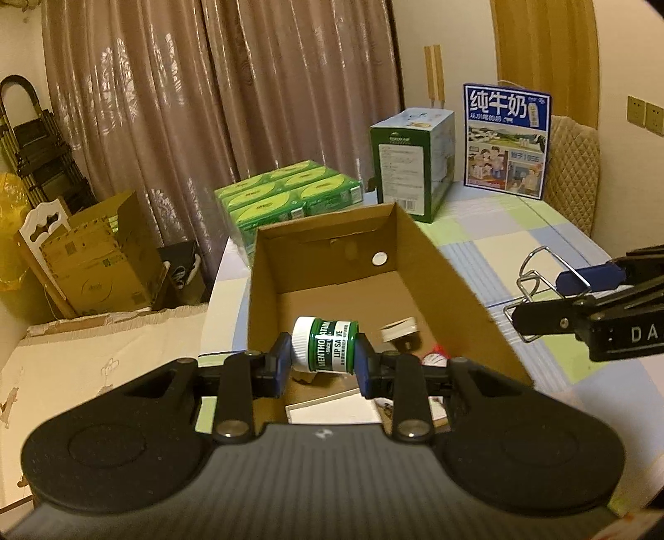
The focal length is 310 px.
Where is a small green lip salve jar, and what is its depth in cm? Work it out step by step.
Position in the image: (323, 345)
Endpoints: (321, 371), (326, 320)
Apparent span = √((326 − 321)² + (371 − 320)²) = 51 px
True span ≈ 2.4 cm
Distance from the camera = focal length × true span ÷ apparent span = 310 × 2.4 ÷ 51 = 14.6 cm
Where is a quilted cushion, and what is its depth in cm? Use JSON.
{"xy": [572, 173], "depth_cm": 73.4}
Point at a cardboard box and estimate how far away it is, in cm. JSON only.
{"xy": [413, 143], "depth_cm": 55.5}
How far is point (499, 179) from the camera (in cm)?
70.2
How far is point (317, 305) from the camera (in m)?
0.484
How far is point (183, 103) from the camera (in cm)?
128.2
